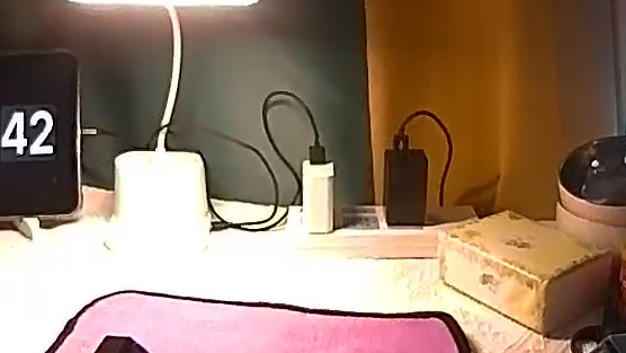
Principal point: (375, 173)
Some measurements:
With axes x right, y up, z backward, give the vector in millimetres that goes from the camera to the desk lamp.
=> (-203, -44, -660)
